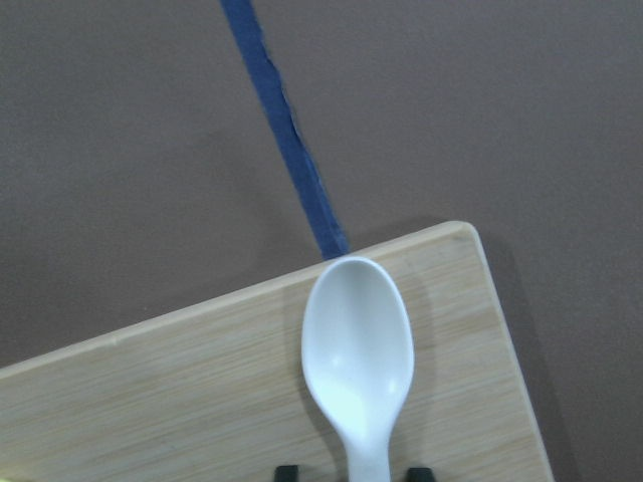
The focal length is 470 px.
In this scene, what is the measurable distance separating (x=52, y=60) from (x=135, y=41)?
0.095 feet

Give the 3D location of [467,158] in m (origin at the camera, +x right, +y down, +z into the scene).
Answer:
(0.050, -0.029, 0.160)

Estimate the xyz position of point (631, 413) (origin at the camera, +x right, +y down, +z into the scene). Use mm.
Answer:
(109, 60, 164)

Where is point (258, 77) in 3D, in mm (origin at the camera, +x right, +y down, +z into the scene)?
(-21, -56, 158)

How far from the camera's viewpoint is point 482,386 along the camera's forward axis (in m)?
0.15

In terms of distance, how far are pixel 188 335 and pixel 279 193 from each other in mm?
55

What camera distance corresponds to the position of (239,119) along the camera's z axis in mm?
159

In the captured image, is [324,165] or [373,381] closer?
[373,381]

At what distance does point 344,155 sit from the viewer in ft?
0.52

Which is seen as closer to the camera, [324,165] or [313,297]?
[313,297]

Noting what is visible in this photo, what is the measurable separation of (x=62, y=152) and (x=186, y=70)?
5.1cm

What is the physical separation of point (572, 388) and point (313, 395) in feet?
0.31

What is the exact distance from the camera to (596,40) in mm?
158

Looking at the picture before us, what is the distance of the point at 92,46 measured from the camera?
0.519 feet

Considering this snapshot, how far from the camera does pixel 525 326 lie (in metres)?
0.16

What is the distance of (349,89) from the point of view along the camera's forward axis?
159 millimetres

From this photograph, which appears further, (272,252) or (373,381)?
(272,252)

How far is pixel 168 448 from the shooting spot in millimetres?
147

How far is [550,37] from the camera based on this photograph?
0.16 m

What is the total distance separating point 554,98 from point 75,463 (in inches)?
7.78

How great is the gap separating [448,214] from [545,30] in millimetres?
70
